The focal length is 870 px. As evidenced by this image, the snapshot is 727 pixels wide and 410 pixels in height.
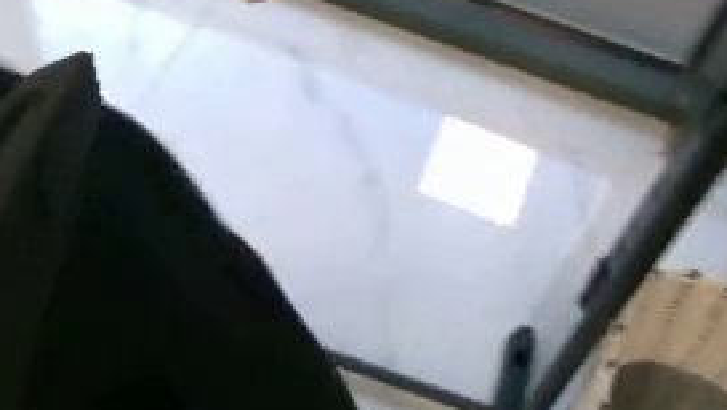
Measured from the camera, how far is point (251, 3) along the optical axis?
1.579 meters

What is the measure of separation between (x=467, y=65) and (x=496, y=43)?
0.225ft

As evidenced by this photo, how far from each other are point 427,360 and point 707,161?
28.98 inches

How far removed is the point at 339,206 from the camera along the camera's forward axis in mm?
1393

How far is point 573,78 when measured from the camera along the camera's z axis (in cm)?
157.6

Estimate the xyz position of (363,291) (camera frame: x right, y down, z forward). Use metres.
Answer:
(0.001, 0.127, 1.321)

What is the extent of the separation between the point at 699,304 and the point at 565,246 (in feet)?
1.790

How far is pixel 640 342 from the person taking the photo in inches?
36.89

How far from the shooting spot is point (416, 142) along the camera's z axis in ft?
4.875

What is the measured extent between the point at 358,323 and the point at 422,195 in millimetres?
256

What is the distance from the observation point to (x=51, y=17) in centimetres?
148.5

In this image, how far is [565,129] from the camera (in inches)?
61.39

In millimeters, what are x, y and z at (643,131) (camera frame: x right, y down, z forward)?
(517, -137, 1584)

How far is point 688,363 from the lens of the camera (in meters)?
0.946

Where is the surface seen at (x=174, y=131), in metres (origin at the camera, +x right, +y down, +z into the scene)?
(-0.310, -0.122, 1.407)

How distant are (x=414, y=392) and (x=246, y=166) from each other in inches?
17.48

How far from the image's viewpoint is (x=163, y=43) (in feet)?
4.921

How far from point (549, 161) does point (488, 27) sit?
0.898 feet
